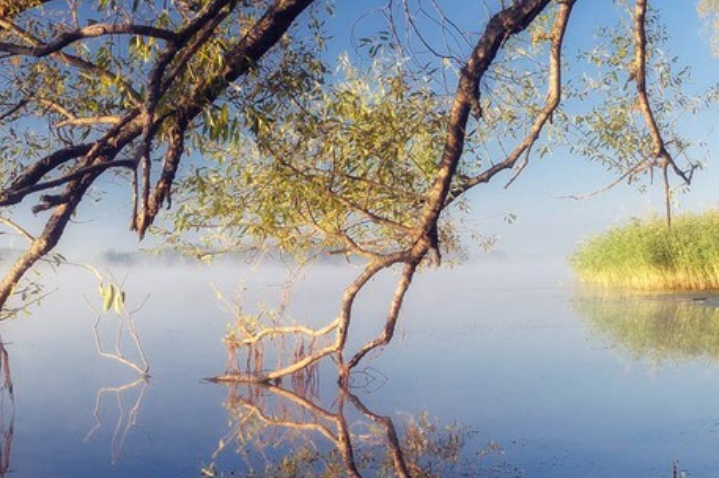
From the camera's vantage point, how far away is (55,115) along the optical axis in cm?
604

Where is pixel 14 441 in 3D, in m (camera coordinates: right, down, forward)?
(-2.78, 1.64, 7.73)

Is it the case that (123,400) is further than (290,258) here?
Yes

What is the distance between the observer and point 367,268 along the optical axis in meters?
5.93

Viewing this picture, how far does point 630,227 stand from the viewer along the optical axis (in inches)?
832

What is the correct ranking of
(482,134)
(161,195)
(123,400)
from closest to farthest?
(161,195), (482,134), (123,400)

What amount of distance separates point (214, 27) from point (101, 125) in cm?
96

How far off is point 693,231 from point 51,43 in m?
18.7

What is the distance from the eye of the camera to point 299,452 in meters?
6.61

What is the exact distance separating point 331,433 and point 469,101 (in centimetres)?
339

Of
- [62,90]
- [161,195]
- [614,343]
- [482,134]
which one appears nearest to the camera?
[161,195]

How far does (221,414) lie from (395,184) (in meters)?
3.13

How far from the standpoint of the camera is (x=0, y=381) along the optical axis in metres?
9.02

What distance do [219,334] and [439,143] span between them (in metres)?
8.25

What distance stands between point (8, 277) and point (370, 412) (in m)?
3.51

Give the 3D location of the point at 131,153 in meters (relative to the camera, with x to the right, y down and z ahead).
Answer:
(-1.24, -0.49, 5.01)

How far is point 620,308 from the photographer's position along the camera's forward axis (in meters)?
16.3

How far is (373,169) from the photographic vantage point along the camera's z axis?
6.34m

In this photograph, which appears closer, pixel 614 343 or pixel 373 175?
pixel 373 175

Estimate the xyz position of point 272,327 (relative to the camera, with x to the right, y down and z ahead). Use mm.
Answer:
(-793, 834, 8498)

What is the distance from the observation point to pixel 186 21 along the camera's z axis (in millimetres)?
4806

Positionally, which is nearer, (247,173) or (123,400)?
(247,173)

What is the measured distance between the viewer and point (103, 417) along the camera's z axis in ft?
28.1
